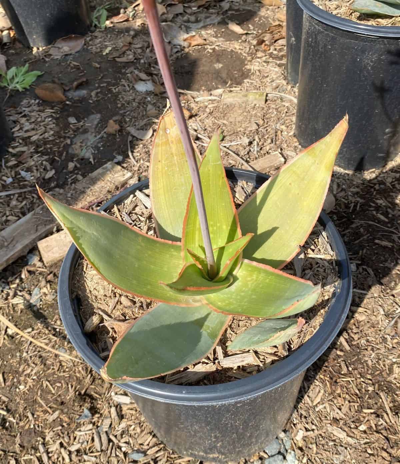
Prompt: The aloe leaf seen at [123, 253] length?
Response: 18.3cm

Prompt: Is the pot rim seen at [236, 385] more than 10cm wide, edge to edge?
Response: yes

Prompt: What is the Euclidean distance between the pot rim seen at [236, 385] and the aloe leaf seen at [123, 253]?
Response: 15.9cm

